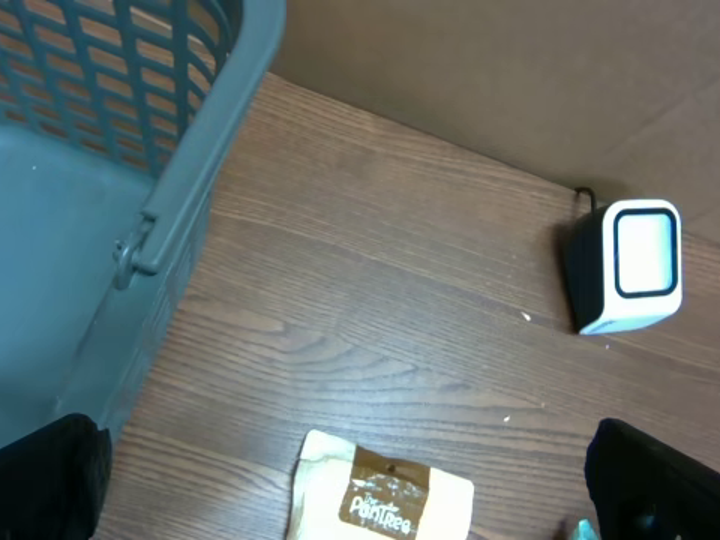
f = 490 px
(1) Depth reading at the surface at column 582, row 446, in mm? No need to be exact.
Solution: It's about 482mm away.
(2) How far from the camera would you say the surface at column 474, row 263 is, in mm? No need to be exact.
Solution: The camera is 515mm from the surface at column 474, row 263.
(3) Say how far the surface at column 660, row 69 is from the surface at column 474, row 263. (Unit: mm) No need to be exact.
Solution: About 230mm, straight-line.
(4) Could you estimate how far the surface at column 3, row 312 is from the camera, in mm? No need to be exact.
Solution: Roughly 378mm from the viewpoint.
(5) Give me the range from the camera to the surface at column 363, row 408. (Unit: mm) No need to be exact.
Solution: About 442mm.
(6) What is the Euclidean distance between the surface at column 582, row 446 and the surface at column 363, row 408, in mm? No need to be exact.
Solution: It's about 222mm.
(7) how about the surface at column 276, row 398, is it farther than 300mm from the camera
Solution: yes
